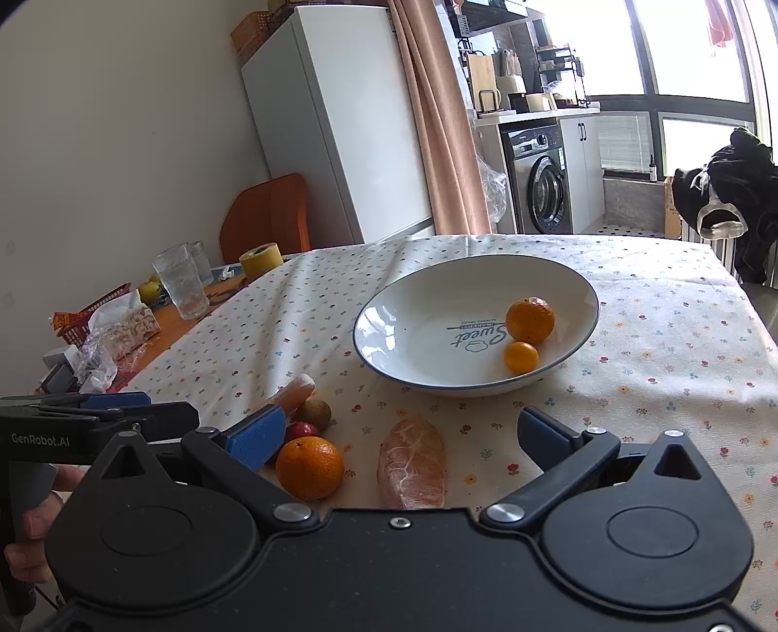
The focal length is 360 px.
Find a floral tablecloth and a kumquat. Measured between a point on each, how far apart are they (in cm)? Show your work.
Floral tablecloth: pixel (657, 341), depth ≈ 24.3 cm
Kumquat: pixel (521, 358), depth ≈ 24.6 cm
Offset across the image ≈ 12.6 cm
Depth offset = 24.6 - 24.3 = 0.3 cm
Distance = √(offset across the image² + depth offset²) = √(12.6² + 0.3²) = 12.6 cm
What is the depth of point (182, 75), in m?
1.00
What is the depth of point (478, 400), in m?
0.25
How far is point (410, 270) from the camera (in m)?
0.47
